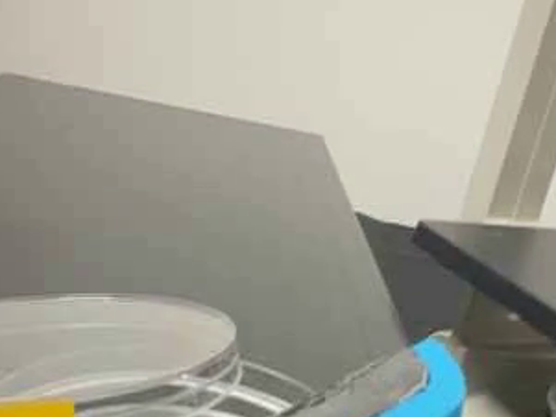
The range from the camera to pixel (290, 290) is 314mm.
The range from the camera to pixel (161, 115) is 552mm.
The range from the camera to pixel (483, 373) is 373mm.
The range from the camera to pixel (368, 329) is 293mm.
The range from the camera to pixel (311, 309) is 301mm.
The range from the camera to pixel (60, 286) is 279mm.
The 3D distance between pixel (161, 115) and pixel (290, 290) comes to 269mm.
